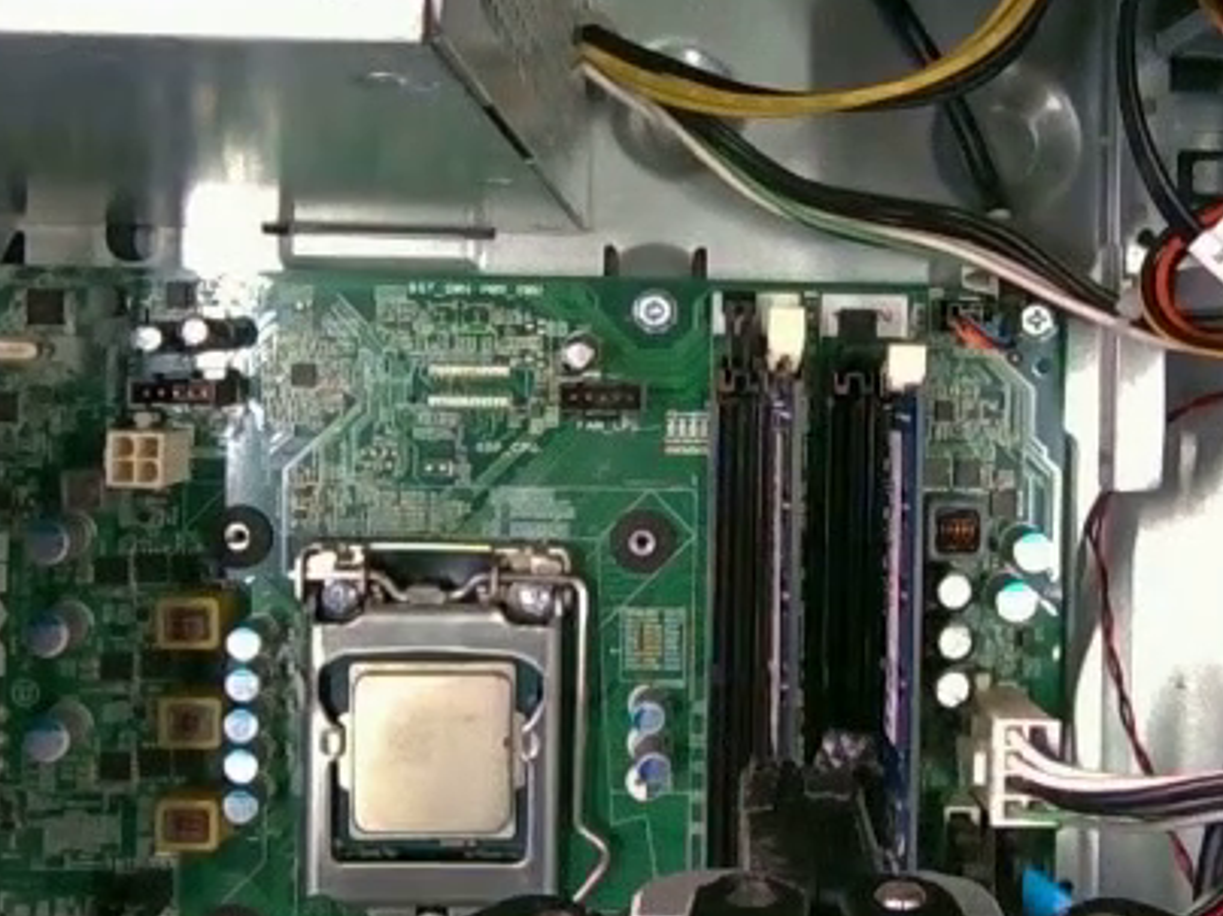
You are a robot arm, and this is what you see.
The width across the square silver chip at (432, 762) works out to 3.1 centimeters.
